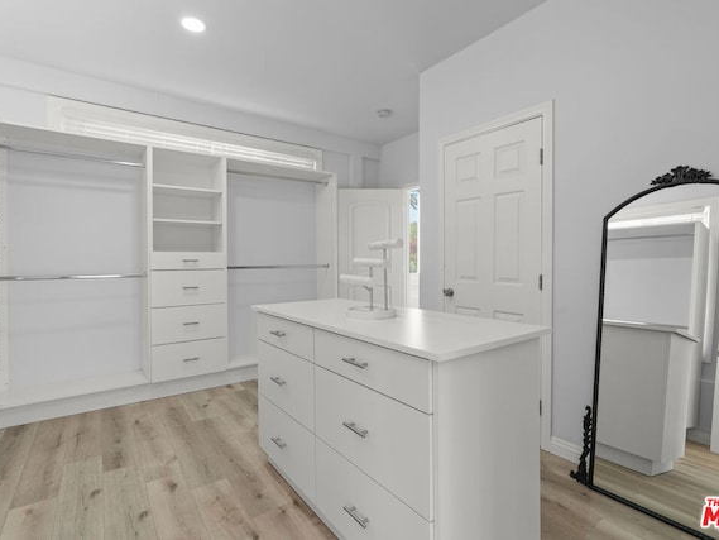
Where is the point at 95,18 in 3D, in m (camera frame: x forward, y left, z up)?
(2.41, 1.66, 1.58)

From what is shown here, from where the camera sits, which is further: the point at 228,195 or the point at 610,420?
the point at 228,195

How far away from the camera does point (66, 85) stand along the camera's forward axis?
3.06 m

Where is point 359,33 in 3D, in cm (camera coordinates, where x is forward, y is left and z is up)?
(261, 0, 161)

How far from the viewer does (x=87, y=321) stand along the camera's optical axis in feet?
10.5

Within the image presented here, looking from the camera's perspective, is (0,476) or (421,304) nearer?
(0,476)

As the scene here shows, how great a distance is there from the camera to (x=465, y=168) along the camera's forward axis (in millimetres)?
2787

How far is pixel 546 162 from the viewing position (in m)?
2.28

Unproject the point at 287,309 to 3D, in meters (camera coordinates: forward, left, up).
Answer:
(2.00, 0.37, -0.20)

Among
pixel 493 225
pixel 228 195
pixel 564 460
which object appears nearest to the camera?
pixel 564 460

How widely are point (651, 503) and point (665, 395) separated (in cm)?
48

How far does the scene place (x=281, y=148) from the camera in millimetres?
4261

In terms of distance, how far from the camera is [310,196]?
4.47 m

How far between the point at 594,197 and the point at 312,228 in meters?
3.02

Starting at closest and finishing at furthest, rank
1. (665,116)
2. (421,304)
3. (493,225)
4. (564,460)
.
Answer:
(665,116) → (564,460) → (493,225) → (421,304)

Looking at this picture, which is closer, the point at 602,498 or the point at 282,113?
the point at 602,498

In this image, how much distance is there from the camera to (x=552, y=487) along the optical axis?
6.34ft

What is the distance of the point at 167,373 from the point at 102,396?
47cm

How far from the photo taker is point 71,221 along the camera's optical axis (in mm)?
3141

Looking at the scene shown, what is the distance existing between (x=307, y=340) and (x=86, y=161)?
2.79 m

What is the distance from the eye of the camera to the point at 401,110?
155 inches

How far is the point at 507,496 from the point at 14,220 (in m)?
3.71

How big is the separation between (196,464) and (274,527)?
2.48 feet
